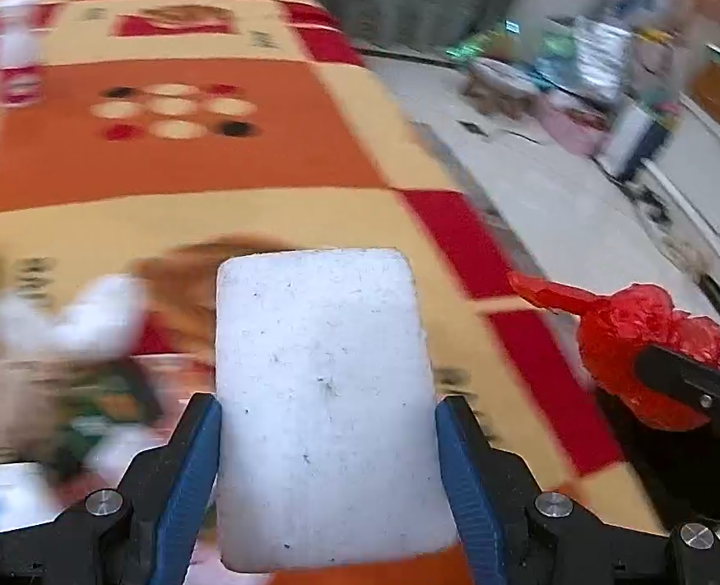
Q: camera to the small white bottle longer than camera to the spot at pixel [89, 300]? Yes or no?
A: yes
Q: Check whether the distance from the camera to the spot at pixel [36, 464] is below 400 millimeters. Yes or no?
A: yes
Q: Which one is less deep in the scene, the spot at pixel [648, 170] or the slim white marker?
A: There isn't a slim white marker in this view.
Q: Roughly how far is the spot at pixel [160, 332] from the spot at pixel [371, 447] in the actual scene in mm?
A: Roughly 192 millimeters in a straight line.
